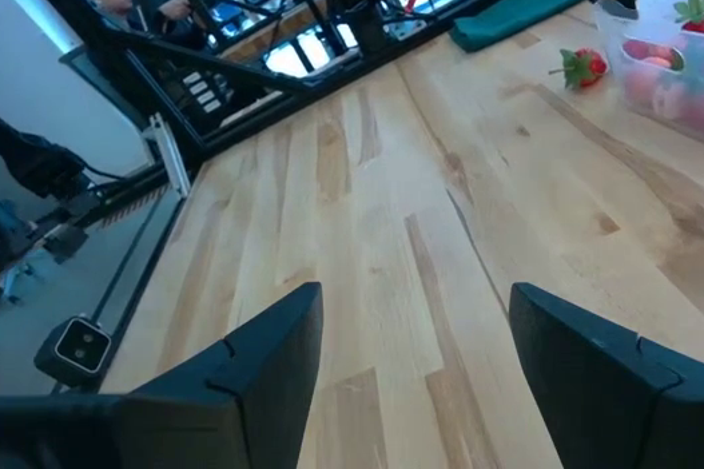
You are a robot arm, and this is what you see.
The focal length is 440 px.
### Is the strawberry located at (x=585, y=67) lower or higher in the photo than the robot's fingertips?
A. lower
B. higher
B.

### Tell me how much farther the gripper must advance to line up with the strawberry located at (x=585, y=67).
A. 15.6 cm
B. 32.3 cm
B.

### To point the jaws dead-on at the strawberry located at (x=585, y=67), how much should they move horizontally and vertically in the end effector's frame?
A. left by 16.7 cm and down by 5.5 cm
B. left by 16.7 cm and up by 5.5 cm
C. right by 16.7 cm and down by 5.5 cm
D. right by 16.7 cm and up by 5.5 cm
D.

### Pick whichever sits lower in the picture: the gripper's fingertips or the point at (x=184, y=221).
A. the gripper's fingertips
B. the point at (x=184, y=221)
A.

